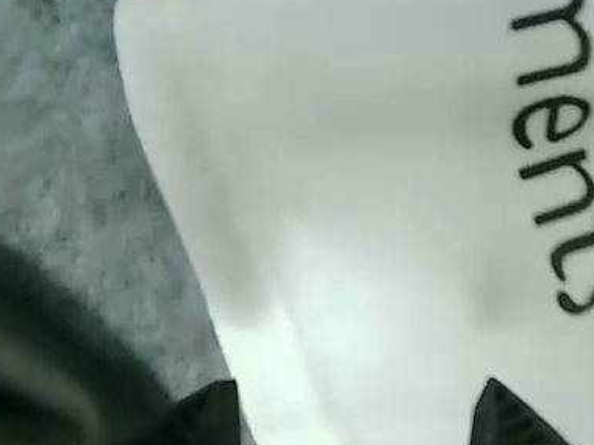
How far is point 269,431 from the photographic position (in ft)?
0.515

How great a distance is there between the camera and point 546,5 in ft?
0.437

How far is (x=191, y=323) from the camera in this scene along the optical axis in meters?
0.148

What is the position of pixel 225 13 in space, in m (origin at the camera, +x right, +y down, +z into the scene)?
(-0.013, -0.038, 0.131)

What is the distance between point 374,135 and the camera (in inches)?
5.45

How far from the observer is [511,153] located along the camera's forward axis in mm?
141

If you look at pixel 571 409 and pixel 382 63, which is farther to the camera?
pixel 571 409

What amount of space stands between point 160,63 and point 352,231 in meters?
0.049

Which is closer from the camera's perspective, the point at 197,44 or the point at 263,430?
the point at 197,44

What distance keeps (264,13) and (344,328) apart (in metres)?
0.065

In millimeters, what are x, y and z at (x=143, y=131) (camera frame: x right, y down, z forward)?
(-30, -17, 136)

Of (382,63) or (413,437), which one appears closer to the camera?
(382,63)

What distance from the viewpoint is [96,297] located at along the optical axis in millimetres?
146

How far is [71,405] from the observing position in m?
0.136

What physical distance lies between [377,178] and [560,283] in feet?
0.149

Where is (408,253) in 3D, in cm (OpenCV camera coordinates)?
(2.3, 0.6, 14.5)

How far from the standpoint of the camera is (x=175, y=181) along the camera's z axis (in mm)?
139

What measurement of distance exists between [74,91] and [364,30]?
0.055 m

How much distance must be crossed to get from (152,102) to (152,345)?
0.168 feet

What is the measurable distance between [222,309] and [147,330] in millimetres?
17

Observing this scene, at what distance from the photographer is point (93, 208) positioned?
14.0cm
